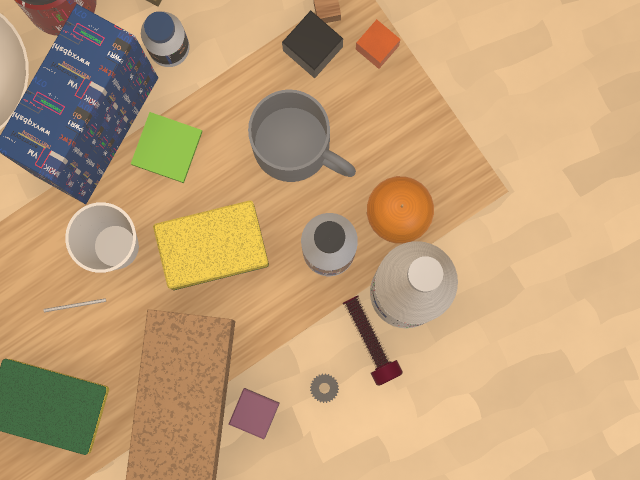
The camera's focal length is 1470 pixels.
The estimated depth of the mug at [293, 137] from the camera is 1.56 m.
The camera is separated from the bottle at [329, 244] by 1.40 m.
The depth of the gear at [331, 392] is 1.53 m.
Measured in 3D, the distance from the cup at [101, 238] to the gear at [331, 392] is 0.29 m.
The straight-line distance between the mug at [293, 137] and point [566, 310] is 0.34 m.
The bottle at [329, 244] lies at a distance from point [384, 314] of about 0.10 m.
